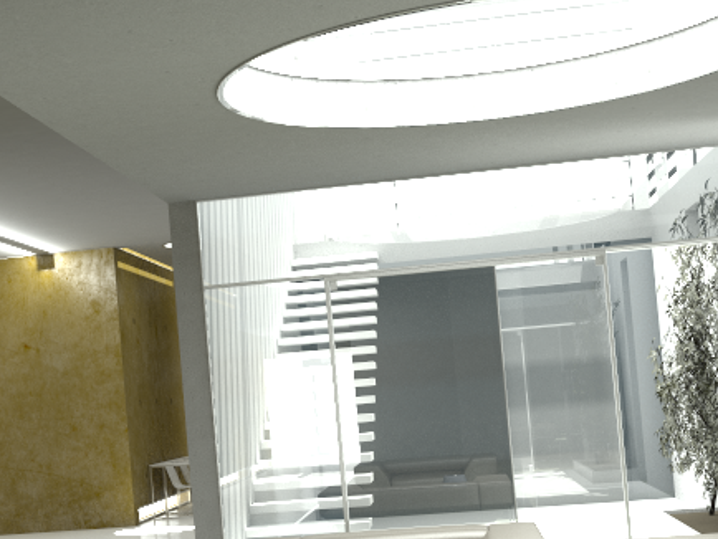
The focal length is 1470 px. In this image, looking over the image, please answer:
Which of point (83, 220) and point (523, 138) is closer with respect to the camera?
point (523, 138)

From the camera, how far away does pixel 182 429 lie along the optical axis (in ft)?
66.9

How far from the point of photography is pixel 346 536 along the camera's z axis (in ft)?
25.0

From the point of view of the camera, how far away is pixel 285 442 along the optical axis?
9.67 metres

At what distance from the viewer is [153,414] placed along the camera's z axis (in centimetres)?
1846

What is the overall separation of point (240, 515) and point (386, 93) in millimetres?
3275

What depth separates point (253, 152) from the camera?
8226 mm

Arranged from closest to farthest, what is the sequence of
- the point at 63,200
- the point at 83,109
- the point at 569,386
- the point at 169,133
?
the point at 83,109, the point at 169,133, the point at 569,386, the point at 63,200

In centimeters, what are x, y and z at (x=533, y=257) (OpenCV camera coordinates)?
(110, -7, 960)

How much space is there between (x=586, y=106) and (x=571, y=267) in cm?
193

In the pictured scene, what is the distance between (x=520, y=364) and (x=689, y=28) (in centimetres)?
287

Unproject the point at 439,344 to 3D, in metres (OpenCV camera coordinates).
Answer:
(0.51, 0.49, 9.61)

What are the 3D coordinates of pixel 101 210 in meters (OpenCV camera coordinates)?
(-2.49, -0.57, 14.09)

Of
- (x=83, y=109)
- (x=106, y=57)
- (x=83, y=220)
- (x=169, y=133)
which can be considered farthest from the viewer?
(x=83, y=220)

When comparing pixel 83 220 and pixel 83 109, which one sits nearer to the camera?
pixel 83 109

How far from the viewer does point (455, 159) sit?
9.20 meters

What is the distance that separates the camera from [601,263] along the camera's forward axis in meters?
9.59

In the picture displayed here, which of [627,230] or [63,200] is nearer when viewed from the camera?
[627,230]

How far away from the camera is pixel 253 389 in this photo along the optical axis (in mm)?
9716

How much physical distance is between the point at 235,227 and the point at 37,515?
8336 millimetres

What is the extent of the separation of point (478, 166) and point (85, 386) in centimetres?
867

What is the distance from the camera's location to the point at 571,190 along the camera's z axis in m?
9.68

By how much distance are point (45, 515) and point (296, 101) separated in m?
10.7
